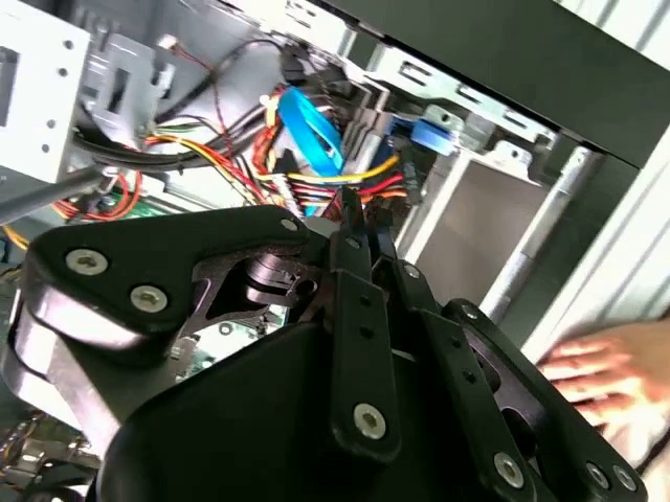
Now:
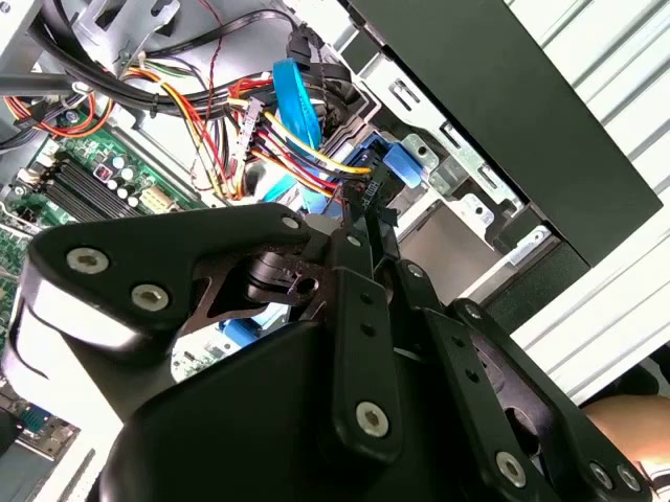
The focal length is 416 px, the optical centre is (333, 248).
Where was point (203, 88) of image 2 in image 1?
[216, 133]
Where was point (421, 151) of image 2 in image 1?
[444, 118]
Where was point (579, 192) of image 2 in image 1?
[607, 104]
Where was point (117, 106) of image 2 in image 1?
[144, 176]
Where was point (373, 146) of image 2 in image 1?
[395, 131]
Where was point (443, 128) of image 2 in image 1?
[459, 90]
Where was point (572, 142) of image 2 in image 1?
[585, 60]
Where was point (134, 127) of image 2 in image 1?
[164, 190]
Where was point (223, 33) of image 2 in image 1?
[215, 78]
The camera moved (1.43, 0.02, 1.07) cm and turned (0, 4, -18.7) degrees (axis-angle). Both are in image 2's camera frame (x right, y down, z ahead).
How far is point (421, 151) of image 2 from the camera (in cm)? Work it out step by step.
Match in image 1: (444, 118)
Lens distortion: small
Corrected for the turn = (444, 118) rotated by (0, -4, 18.7) degrees = (449, 157)
Parallax in x = 449 - 421 = 28 px
Pixels from centre = 449 - 333 = 116 px
Depth = (focal length · move right - pixels from centre · move ahead) / parallax = (416 · 1.43 - 116 · 1.07) / 28 = (594.88 - 124.12) / 28 = 470.76 / 28 = 16.8 cm
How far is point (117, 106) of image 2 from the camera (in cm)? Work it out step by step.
Match in image 1: (144, 176)
Lens distortion: small
Corrected for the turn = (144, 176) rotated by (0, -4, 18.7) degrees = (143, 110)
Parallax in x = 143 - 117 = 26 px
Pixels from centre = 143 - 333 = -190 px
Depth = (focal length · move right - pixels from centre · move ahead) / parallax = (416 · 1.43 - (-190) · 1.07) / 26 = (594.88 - (-203.3)) / 26 = 798.18 / 26 = 30.7 cm
